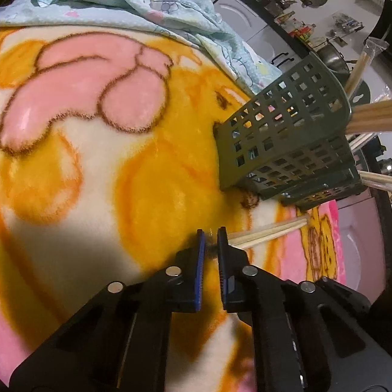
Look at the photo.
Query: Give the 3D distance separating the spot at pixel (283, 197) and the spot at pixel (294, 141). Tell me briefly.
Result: Around 109 mm, point to point.
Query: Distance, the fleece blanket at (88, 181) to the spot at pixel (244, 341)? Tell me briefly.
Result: Best guess: 170 mm.
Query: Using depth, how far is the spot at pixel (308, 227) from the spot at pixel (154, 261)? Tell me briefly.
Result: About 247 mm apart.
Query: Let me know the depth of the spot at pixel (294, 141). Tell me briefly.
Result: 105 mm from the camera.
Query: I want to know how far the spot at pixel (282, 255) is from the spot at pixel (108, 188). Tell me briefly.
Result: 183 mm or so.
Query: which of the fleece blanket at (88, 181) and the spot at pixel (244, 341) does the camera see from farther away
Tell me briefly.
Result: It would be the spot at pixel (244, 341).
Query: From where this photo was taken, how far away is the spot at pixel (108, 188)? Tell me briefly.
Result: Estimated at 101 mm.
